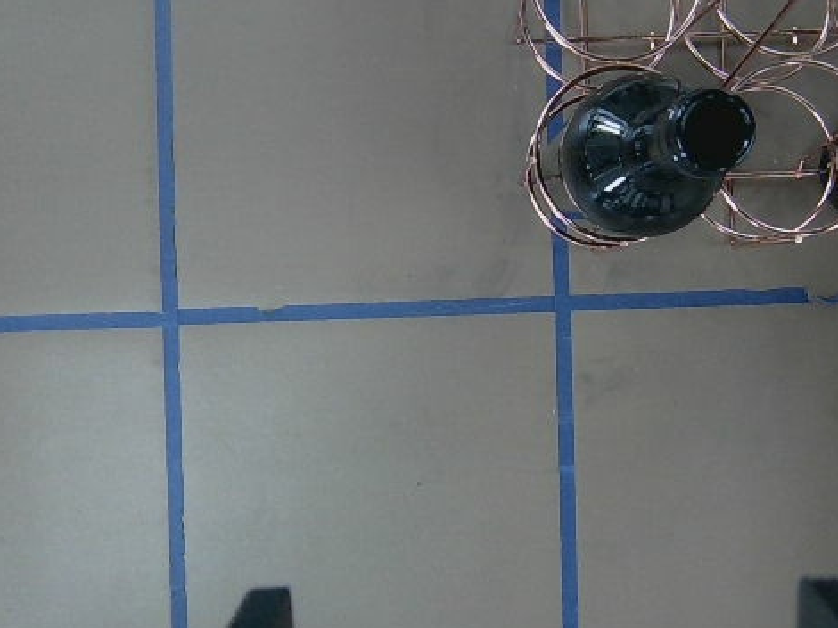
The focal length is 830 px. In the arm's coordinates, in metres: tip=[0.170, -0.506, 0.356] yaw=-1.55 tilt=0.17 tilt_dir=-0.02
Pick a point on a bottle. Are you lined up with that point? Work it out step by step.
Bottle: at (658, 181)
Spot straight below the gripper: (496, 420)
Error right in the picture ~ 0.062 m
Error up in the picture ~ 0.112 m
Picture right, in the arm's axes = (cos(yaw), sin(yaw)) = (cos(-1.55), sin(-1.55)) = (0.021, -1.000)
Picture up, in the arm's axes = (-sin(yaw), cos(yaw)) = (1.000, 0.021)
Move = error right * picture right + error up * picture up = 0.062 * (0.021, -1.000) + 0.112 * (1.000, 0.021) = (0.113, -0.060) m
Target = tip + move = (0.170, -0.506) + (0.113, -0.060) = (0.283, -0.566) m
Length of the move = sqrt(0.113**2 + (-0.060)**2) = 0.128 m
Lined up (within 0.02 m)? 0.128 >= 0.02, so no
